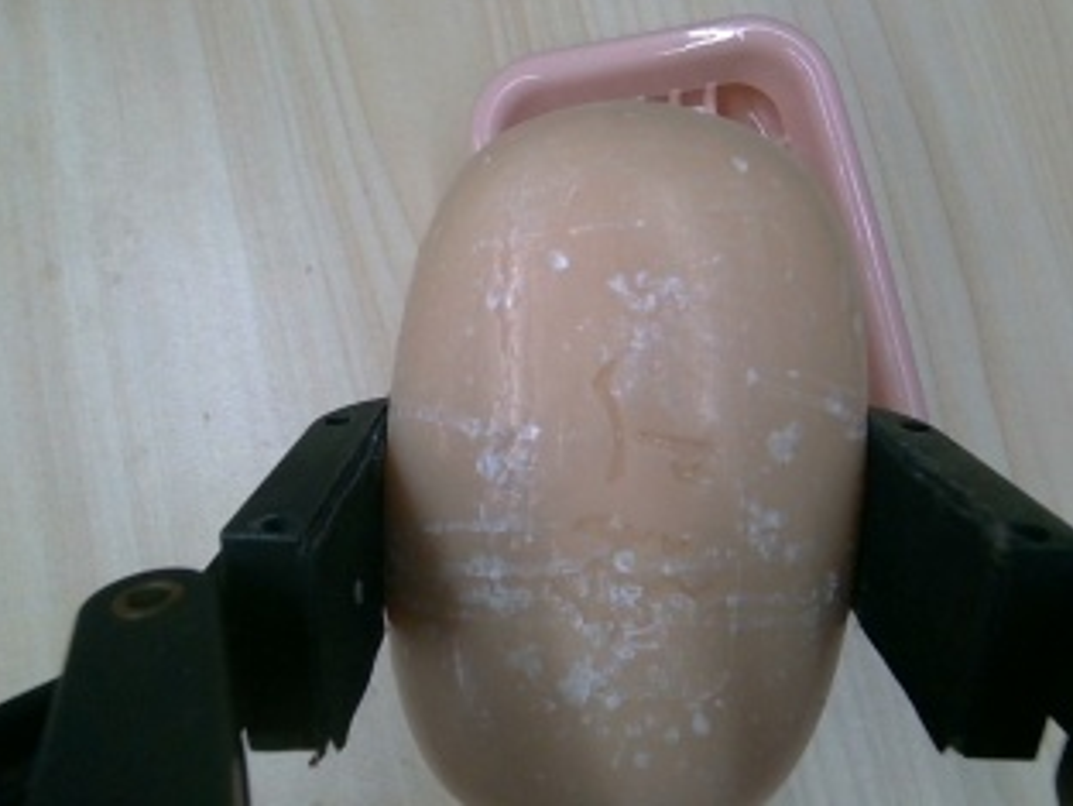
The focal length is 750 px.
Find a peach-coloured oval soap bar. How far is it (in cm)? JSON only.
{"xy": [625, 457], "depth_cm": 7.1}
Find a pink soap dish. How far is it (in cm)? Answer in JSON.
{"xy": [735, 66], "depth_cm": 16.7}
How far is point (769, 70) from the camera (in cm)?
16.6
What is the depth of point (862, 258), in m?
0.160
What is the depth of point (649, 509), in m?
0.071
